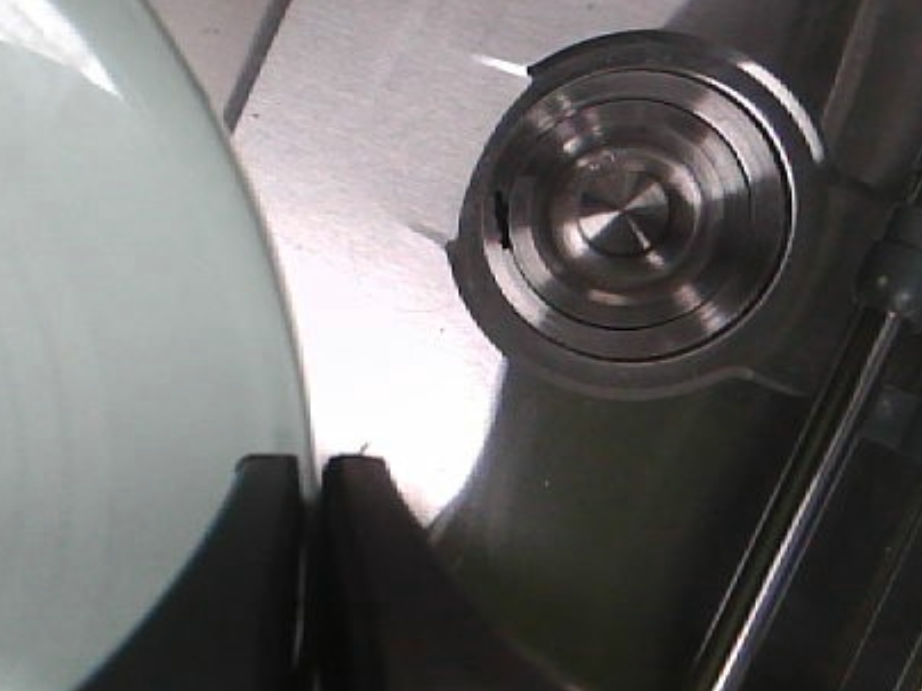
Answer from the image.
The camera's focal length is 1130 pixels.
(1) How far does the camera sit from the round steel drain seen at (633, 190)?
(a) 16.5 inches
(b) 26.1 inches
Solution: a
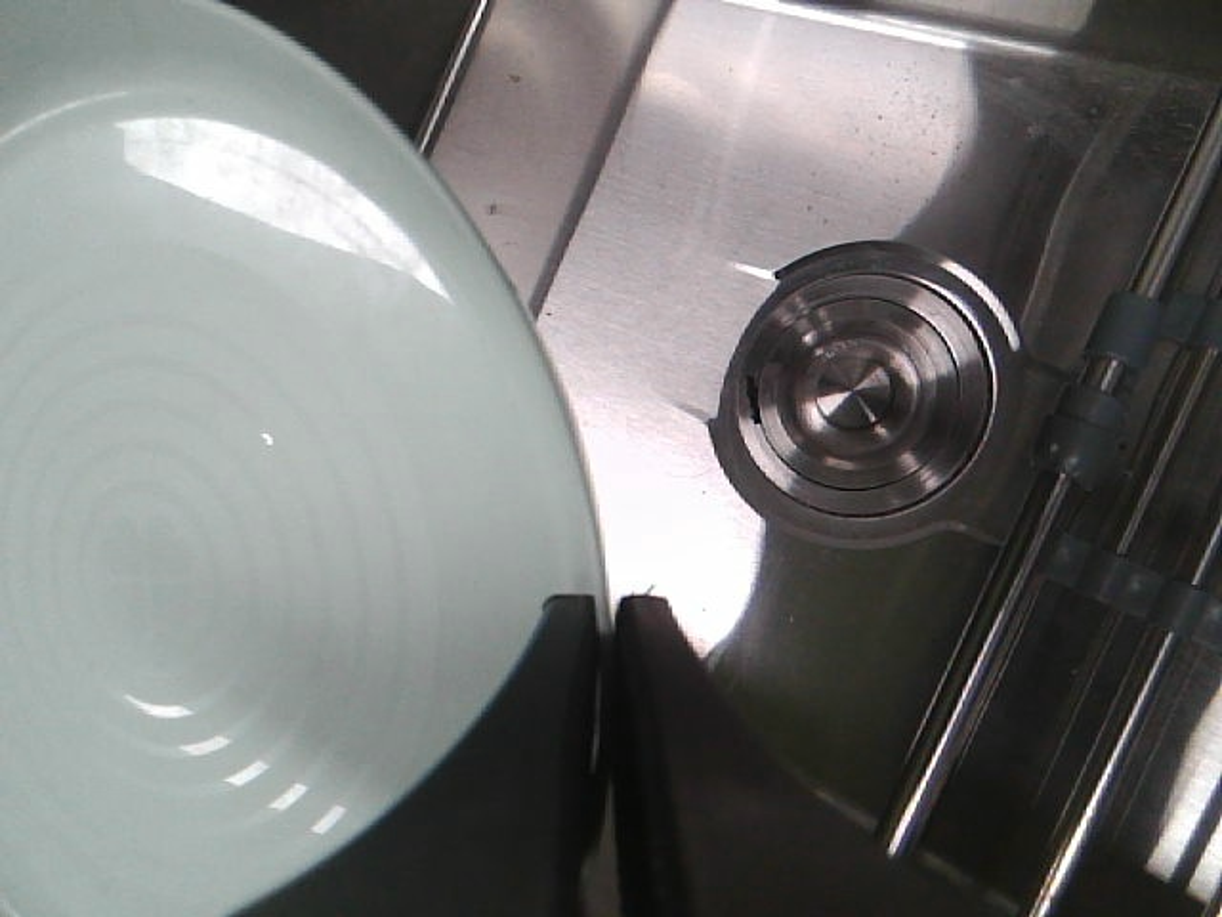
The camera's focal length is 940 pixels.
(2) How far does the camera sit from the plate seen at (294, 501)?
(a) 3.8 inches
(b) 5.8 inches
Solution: b
